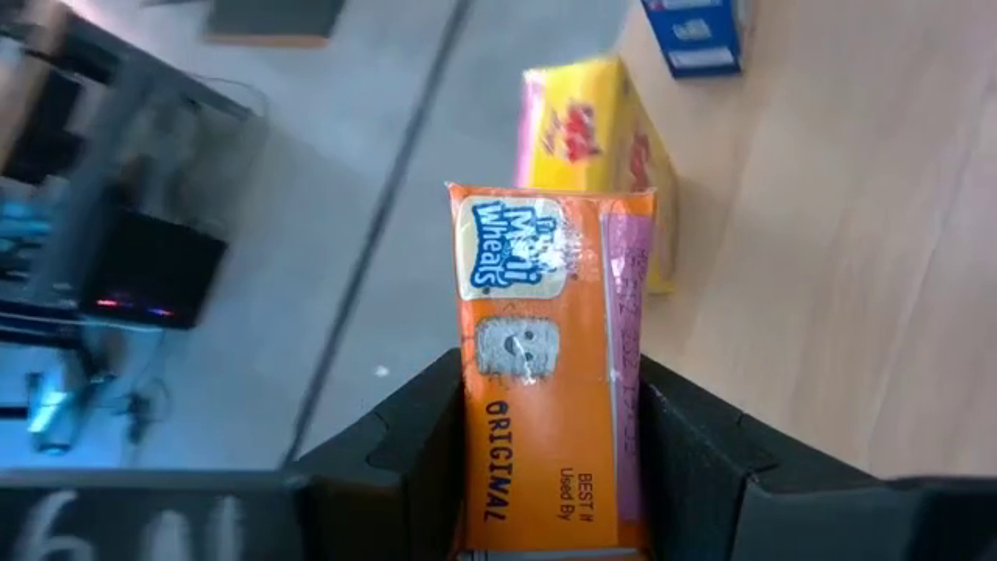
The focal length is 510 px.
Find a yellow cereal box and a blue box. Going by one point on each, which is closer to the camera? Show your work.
Yellow cereal box: pixel (589, 142), depth: about 19.0 cm
Blue box: pixel (701, 25), depth: about 25.9 cm
Compare the depths: 19.0 < 25.9
Closer to the camera: yellow cereal box
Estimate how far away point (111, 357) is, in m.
2.828
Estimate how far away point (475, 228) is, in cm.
9.3
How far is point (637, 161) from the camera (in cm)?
22.4
